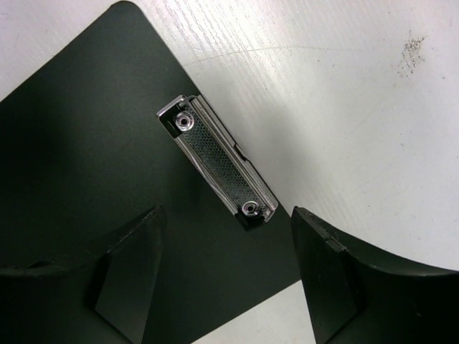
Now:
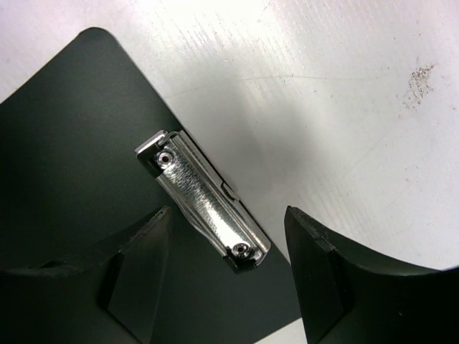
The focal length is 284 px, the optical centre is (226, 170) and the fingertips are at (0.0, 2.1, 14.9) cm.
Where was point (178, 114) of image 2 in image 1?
[196, 80]
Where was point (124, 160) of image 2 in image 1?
[146, 123]
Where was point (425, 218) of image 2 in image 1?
[419, 181]
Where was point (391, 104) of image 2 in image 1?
[387, 73]
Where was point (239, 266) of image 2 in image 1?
[249, 223]
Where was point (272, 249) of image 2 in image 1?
[279, 208]
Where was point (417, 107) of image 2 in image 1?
[410, 76]
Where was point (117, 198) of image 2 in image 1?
[140, 158]
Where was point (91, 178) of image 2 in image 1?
[116, 139]
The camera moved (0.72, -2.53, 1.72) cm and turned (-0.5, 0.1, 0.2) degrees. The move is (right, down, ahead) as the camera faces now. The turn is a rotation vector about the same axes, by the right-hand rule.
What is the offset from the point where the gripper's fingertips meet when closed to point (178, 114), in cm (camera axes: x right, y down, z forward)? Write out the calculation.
In image 1: (196, 80)
Lens distortion: small
Corrected for the turn = (196, 80) rotated by (0.5, -0.1, -0.2) degrees = (195, 77)
Disparity in y = 77 − 114 = -37 px
Pixels from centre = 77 − 170 = -93 px
Depth = (focal length × move down − pixels from centre × move ahead) / disparity = (284 × (-2.53) − (-93) × 1.72) / (-37) = (-718.52 − (-159.96)) / (-37) = -558.56 / (-37) = 15.1 cm
Right of the camera = (x − centre x) × depth / focal length = (178 − 226) × 15.1 / 284 = -2.6 cm
Down from the camera = (y − centre y) × depth / focal length = (114 − 170) × 15.1 / 284 = -3.0 cm
Offset = (right, down, depth) − fingertips = (-2.6, -3.0, 15.1) − (0.0, 2.1, 14.9) = (-2.6, -5.1, 0.2) cm
If I closed now, would that point be between the fingertips? no
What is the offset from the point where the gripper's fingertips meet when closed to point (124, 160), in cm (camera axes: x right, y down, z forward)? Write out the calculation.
In image 1: (146, 123)
Lens distortion: small
Corrected for the turn = (146, 123) rotated by (0.5, -0.1, -0.2) degrees = (145, 121)
Disparity in y = 121 − 160 = -39 px
Pixels from centre = 121 − 170 = -49 px
Depth = (focal length × move down − pixels from centre × move ahead) / disparity = (284 × (-2.53) − (-49) × 1.72) / (-39) = (-718.52 − (-84.28)) / (-39) = -634.24 / (-39) = 16.3 cm
Right of the camera = (x − centre x) × depth / focal length = (124 − 226) × 16.3 / 284 = -5.9 cm
Down from the camera = (y − centre y) × depth / focal length = (160 − 170) × 16.3 / 284 = -0.6 cm
Offset = (right, down, depth) − fingertips = (-5.9, -0.6, 16.3) − (0.0, 2.1, 14.9) = (-5.9, -2.7, 1.4) cm
If I closed now, would that point be between the fingertips? no
